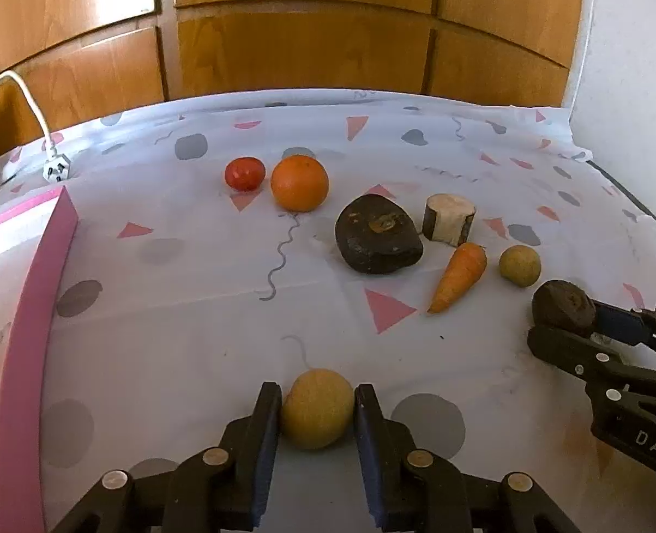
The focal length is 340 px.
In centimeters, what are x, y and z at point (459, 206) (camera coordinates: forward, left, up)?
(20.3, -8.5, 4.0)

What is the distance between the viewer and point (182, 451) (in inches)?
3.75

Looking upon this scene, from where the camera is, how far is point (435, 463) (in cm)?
7.0

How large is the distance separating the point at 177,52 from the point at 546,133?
59.8 centimetres

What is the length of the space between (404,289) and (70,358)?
0.17 m

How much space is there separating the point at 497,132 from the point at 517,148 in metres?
0.04

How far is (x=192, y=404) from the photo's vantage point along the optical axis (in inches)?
4.34

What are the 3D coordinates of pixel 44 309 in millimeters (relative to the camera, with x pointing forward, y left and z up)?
(124, 143, -17)

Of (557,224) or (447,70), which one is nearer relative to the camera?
(557,224)

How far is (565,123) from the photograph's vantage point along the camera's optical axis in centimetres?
47.6

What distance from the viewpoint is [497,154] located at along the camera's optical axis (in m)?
0.36

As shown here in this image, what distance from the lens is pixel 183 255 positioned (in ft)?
0.58

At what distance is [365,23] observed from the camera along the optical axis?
0.38 m

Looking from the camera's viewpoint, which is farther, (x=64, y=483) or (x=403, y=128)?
(x=403, y=128)

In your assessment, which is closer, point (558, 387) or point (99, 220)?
point (558, 387)

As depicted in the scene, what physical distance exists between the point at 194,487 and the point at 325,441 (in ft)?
0.16

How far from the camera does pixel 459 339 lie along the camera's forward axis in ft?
0.48
